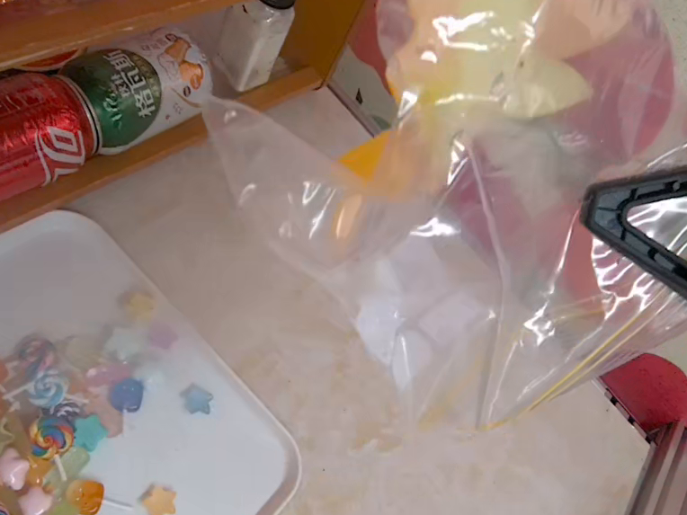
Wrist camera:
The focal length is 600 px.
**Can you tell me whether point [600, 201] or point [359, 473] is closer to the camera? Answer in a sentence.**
Of point [359, 473] and point [600, 201], the one nearer the lens is point [600, 201].

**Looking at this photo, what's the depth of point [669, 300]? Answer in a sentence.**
From the look of it, point [669, 300] is 22.1 cm from the camera.

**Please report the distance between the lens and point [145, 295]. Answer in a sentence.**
Point [145, 295] sits 46.4 cm from the camera.

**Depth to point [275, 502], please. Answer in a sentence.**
Seen from the camera, point [275, 502] lies at a depth of 43.0 cm.

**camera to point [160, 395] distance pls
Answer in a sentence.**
Along the camera's viewing axis, point [160, 395] is 43.9 cm out.

